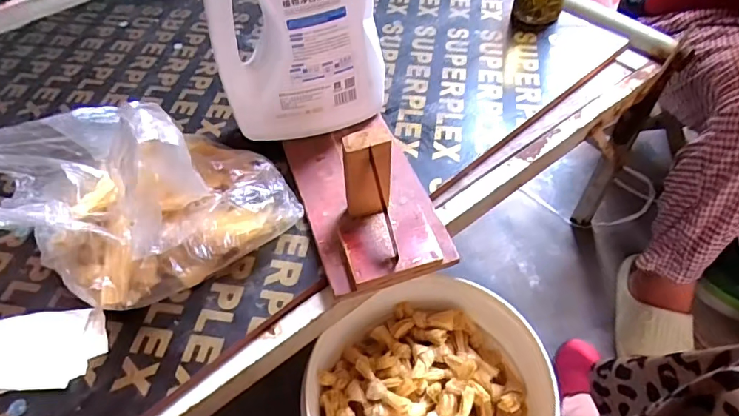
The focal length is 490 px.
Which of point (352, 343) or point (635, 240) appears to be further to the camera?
point (635, 240)

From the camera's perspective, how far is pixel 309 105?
1.645 ft

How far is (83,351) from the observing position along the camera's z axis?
0.404 m

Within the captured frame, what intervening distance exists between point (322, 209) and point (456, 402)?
0.280m

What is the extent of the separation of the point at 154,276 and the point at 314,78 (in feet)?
0.772

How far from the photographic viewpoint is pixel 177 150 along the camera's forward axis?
1.088ft

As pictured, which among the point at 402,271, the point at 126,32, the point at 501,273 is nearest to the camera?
the point at 402,271

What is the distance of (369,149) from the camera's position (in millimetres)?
396

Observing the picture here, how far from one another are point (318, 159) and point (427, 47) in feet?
0.840

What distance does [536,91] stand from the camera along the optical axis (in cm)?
59.9

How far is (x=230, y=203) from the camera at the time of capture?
16.16 inches

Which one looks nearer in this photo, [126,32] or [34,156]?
[34,156]

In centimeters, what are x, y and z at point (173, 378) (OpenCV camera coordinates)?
(-15.7, 13.7, 39.2)

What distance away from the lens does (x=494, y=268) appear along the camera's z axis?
0.899 m

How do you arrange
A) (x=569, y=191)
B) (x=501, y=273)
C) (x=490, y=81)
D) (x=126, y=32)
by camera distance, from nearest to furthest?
(x=490, y=81)
(x=126, y=32)
(x=501, y=273)
(x=569, y=191)

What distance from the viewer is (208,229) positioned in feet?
1.394

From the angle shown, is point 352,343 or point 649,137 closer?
point 352,343

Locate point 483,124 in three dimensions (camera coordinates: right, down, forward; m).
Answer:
(0.132, -0.097, 0.565)

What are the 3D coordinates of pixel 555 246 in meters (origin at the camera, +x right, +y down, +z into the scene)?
(0.353, 0.074, 0.924)

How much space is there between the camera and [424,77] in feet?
2.050

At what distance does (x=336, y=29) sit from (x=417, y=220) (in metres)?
0.192

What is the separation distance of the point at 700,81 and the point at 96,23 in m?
0.848

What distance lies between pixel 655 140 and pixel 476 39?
2.117ft
